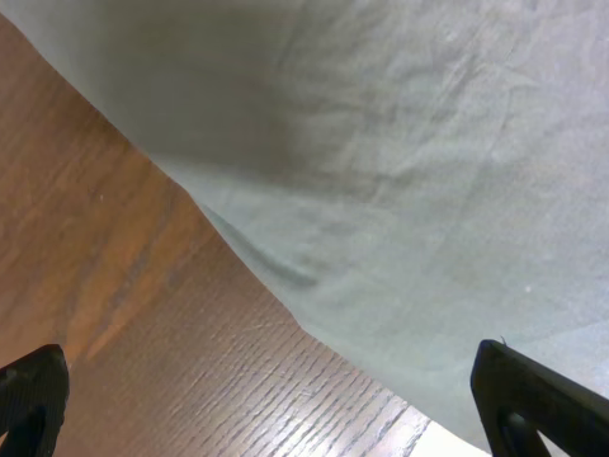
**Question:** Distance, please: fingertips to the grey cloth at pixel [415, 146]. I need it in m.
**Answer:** 0.133 m in a straight line.

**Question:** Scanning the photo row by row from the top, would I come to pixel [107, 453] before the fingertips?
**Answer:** No.

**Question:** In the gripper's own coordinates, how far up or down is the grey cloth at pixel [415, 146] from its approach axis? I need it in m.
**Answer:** Move the gripper 0.027 m up.

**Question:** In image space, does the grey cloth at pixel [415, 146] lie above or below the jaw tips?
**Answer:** The grey cloth at pixel [415, 146] appears above the jaw tips in the picture.

